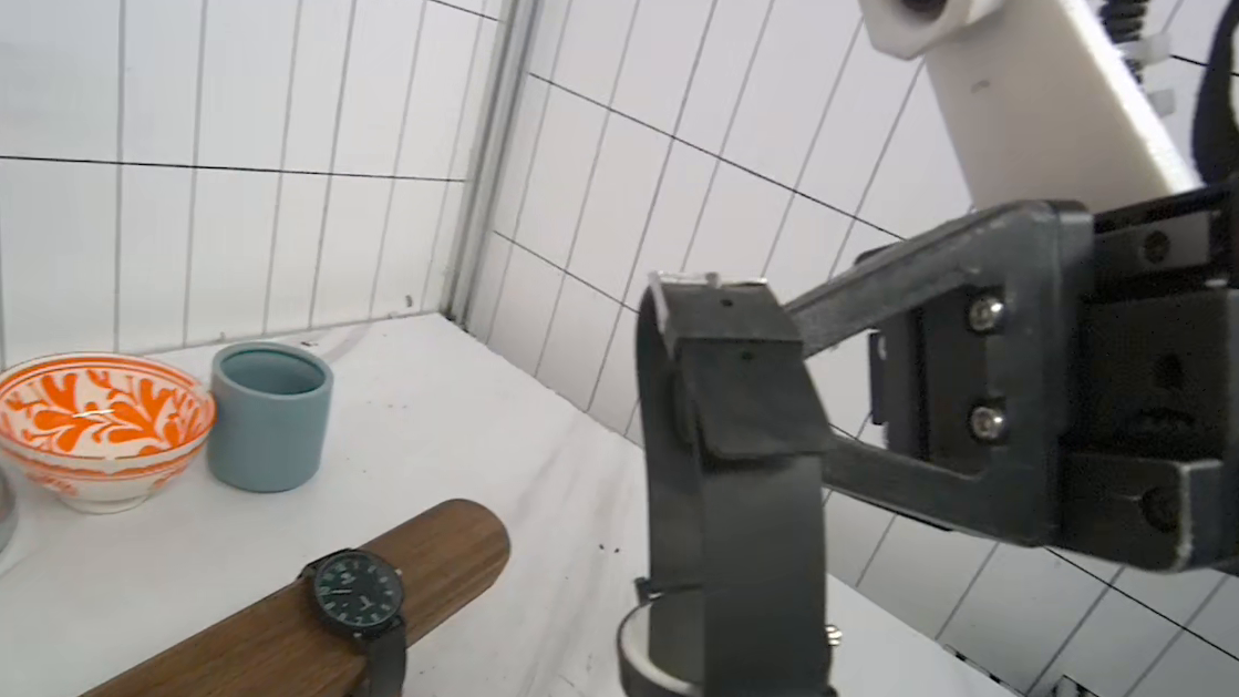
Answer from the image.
**Question:** Depth reading at the black watch, in inches?
**Answer:** 13.0 inches

**Question:** Longest visible extent of the blue-grey cup, in inches?
**Answer:** 3.9 inches

**Question:** Distance of the blue-grey cup from the lens, in inches?
**Answer:** 19.1 inches

